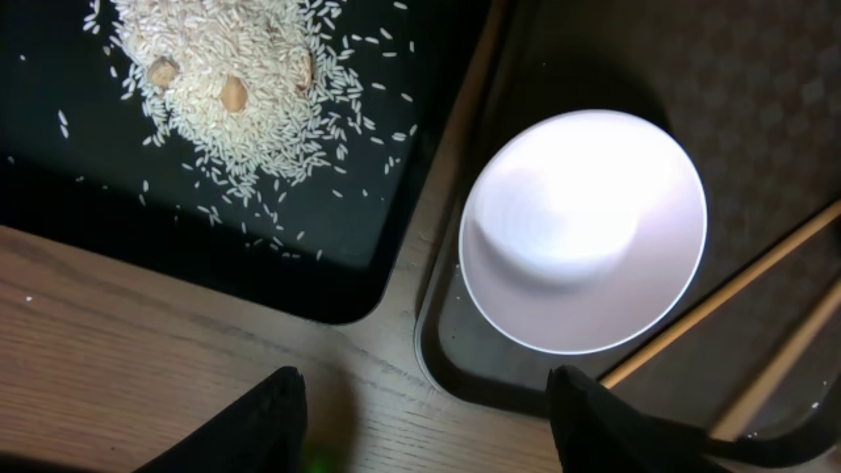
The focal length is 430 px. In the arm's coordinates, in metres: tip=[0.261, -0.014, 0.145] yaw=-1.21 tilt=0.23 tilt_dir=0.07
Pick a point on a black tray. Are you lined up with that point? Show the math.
Black tray: pixel (62, 208)
Spot straight below the gripper: (405, 237)
Offset right in the image ~ -0.188 m
Offset up in the image ~ 0.015 m
Image right, in the arm's axes = (cos(yaw), sin(yaw)) = (cos(-1.21), sin(-1.21)) = (0.353, -0.936)
Image up, in the arm's axes = (-sin(yaw), cos(yaw)) = (0.936, 0.353)
Move = offset right * image right + offset up * image up = -0.188 * (0.353, -0.936) + 0.015 * (0.936, 0.353) = (-0.052, 0.181) m
New position = tip + move = (0.261, -0.014) + (-0.052, 0.181) = (0.209, 0.167) m
Length of the move = sqrt((-0.052)**2 + 0.181**2) = 0.188 m
Lined up (within 0.02 m)? 0.188 >= 0.02, so no
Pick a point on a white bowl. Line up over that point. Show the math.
White bowl: pixel (582, 235)
Spot straight below the gripper: (405, 237)
Offset right in the image ~ 0.101 m
Offset up in the image ~ -0.001 m
Image right, in the arm's axes = (cos(yaw), sin(yaw)) = (cos(-1.21), sin(-1.21)) = (0.353, -0.936)
Image up, in the arm's axes = (-sin(yaw), cos(yaw)) = (0.936, 0.353)
Move = offset right * image right + offset up * image up = 0.101 * (0.353, -0.936) + (-0.001) * (0.936, 0.353) = (0.035, -0.095) m
New position = tip + move = (0.261, -0.014) + (0.035, -0.095) = (0.296, -0.109) m
Length of the move = sqrt(0.035**2 + (-0.095)**2) = 0.101 m
Lined up already (within 0.02 m)? 0.101 >= 0.02, so no
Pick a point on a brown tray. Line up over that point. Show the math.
Brown tray: pixel (673, 61)
Spot straight below the gripper: (405, 237)
Offset right in the image ~ 0.144 m
Offset up in the image ~ 0.094 m
Image right, in the arm's axes = (cos(yaw), sin(yaw)) = (cos(-1.21), sin(-1.21)) = (0.353, -0.936)
Image up, in the arm's axes = (-sin(yaw), cos(yaw)) = (0.936, 0.353)
Move = offset right * image right + offset up * image up = 0.144 * (0.353, -0.936) + 0.094 * (0.936, 0.353) = (0.139, -0.102) m
New position = tip + move = (0.261, -0.014) + (0.139, -0.102) = (0.400, -0.116) m
Length of the move = sqrt(0.139**2 + (-0.102)**2) = 0.172 m
Lined up already (within 0.02 m)? 0.172 >= 0.02, so no
